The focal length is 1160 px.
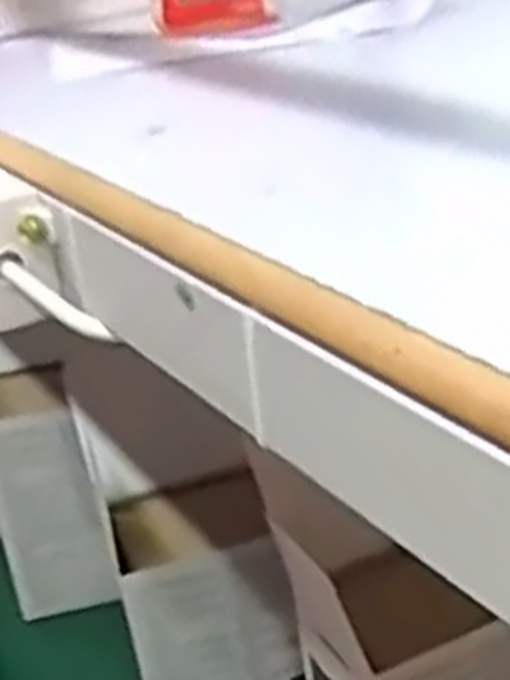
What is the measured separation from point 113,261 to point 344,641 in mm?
430

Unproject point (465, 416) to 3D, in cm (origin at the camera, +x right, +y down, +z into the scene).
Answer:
(4.0, 1.5, 22.0)

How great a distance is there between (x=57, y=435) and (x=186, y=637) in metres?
0.341

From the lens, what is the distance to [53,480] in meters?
1.191

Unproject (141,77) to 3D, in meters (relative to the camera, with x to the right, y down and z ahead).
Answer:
(-0.049, -0.115, 0.520)

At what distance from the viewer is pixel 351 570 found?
0.817m

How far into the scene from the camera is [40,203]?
1.367ft

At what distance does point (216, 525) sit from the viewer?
38.27 inches

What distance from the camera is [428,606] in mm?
750

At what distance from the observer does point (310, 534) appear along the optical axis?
82.6 centimetres

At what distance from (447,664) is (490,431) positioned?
559 millimetres

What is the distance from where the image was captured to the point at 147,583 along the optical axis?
863 millimetres

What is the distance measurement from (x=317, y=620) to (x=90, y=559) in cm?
49.2

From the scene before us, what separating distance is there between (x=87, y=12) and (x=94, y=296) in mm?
309

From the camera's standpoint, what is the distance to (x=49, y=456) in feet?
3.863

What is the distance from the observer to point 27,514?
1198mm

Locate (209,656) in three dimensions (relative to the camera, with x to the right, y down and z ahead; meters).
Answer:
(-0.035, 0.245, 0.896)
